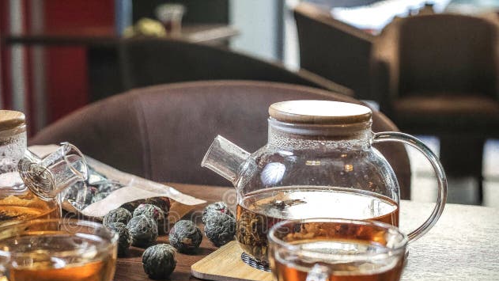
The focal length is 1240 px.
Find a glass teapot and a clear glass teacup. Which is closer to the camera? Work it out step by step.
Glass teapot: pixel (315, 172), depth ≈ 95.8 cm
Clear glass teacup: pixel (45, 279), depth ≈ 78.8 cm
Comparison: 78.8 < 95.8
Closer to the camera: clear glass teacup
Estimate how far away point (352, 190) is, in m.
0.965
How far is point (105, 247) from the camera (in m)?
0.806
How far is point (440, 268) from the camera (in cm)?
96.7
